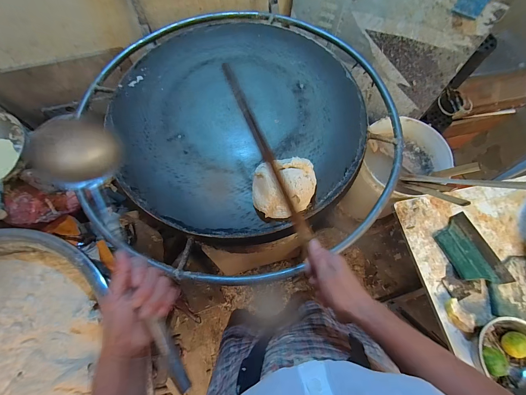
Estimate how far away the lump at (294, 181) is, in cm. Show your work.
Endpoints: (252, 187), (316, 187)
Physical size ~ 13.2 cm
Size in the image = 316 - 252 = 64 px
Focal length ~ 250 px
Depth = focal length * physical size / size in the image = 250 * 13.2 / 64 = 51.6 cm
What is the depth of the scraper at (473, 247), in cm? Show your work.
Endpoints: (451, 216), (503, 284)
Physical size ~ 22.4 cm
Size in the image = sqrt((503 - 451)**2 + (284 - 216)**2) = 86 px
Depth = focal length * physical size / size in the image = 250 * 22.4 / 86 = 65.1 cm
